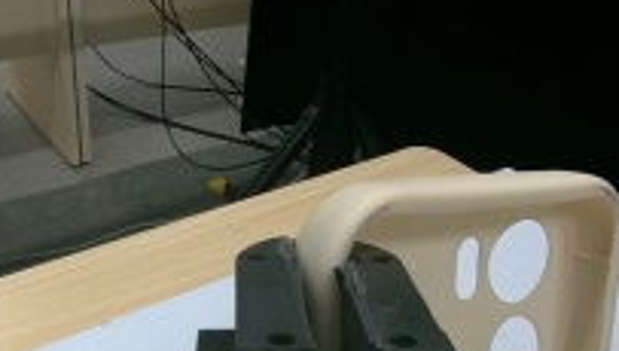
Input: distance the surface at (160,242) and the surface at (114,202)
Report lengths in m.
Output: 1.2 metres
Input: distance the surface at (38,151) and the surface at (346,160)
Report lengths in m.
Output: 0.9 metres
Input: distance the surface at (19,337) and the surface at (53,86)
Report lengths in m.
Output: 1.5 metres
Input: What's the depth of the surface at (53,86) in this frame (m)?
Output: 1.7 metres
